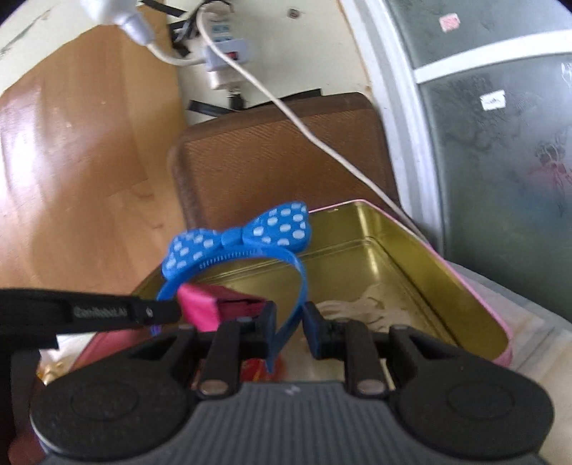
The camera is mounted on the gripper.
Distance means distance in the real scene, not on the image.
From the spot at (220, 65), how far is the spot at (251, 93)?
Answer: Looks like 3.3 in.
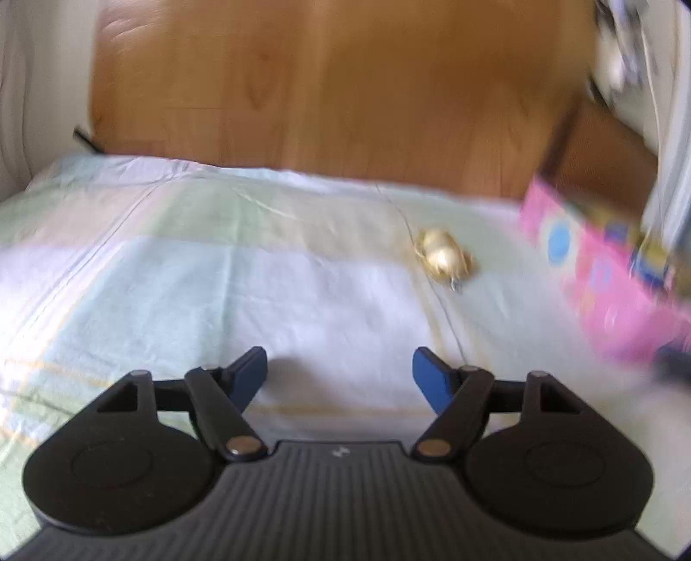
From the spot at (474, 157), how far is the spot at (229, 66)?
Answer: Looks like 14.6 in.
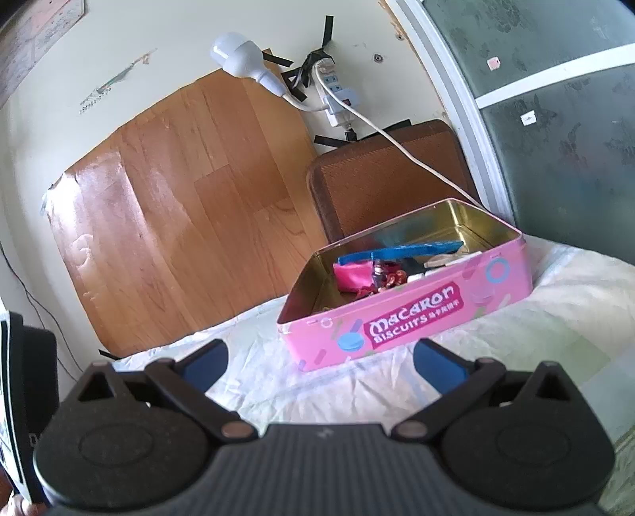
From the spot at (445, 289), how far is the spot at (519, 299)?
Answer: Looks like 3.7 in.
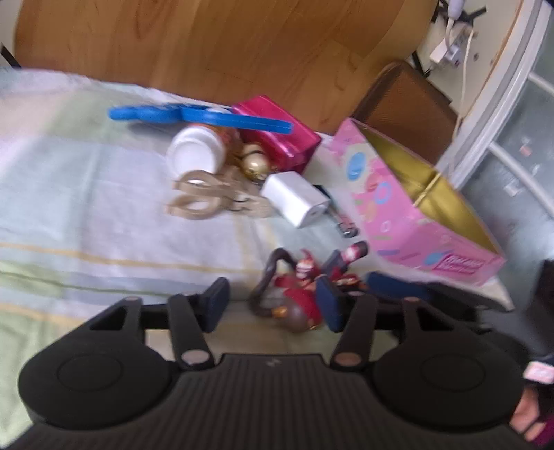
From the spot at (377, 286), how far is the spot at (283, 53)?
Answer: Looks like 15.4 in.
